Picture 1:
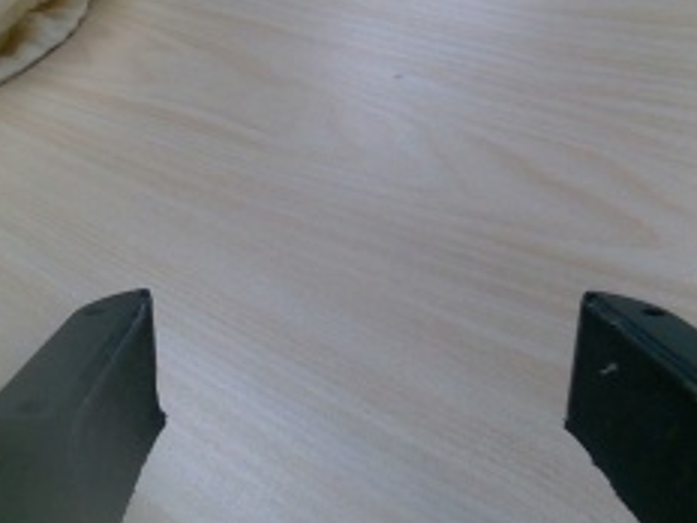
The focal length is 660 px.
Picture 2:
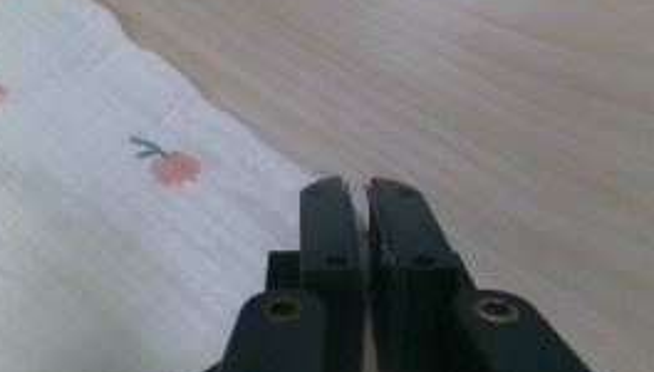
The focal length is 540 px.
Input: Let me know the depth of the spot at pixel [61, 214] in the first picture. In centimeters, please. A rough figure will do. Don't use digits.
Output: Twenty-two centimetres.
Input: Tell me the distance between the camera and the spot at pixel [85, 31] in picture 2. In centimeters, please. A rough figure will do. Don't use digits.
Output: Twenty centimetres.
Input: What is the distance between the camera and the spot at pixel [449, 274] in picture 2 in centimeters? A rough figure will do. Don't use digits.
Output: Eight centimetres.
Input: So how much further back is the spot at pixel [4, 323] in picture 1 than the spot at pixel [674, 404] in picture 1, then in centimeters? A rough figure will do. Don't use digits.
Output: Twelve centimetres.
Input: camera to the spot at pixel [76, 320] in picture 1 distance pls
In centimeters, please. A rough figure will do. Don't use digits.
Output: Nine centimetres.
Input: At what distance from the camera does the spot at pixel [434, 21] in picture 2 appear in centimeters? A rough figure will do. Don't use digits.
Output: Seventeen centimetres.
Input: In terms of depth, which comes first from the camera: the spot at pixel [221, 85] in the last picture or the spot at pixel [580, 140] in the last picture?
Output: The spot at pixel [580, 140] in the last picture.
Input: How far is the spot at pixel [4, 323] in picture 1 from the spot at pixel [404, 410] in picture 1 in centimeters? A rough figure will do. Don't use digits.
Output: Twelve centimetres.
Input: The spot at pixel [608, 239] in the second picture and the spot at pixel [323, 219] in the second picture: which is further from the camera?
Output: The spot at pixel [608, 239] in the second picture.
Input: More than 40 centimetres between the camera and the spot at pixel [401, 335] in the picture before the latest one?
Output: No.
